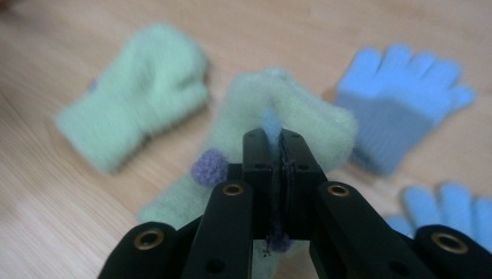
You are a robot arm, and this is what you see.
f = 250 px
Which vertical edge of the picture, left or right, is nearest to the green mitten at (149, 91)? left
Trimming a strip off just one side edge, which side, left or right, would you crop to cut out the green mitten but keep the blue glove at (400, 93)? left
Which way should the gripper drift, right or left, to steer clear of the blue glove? left
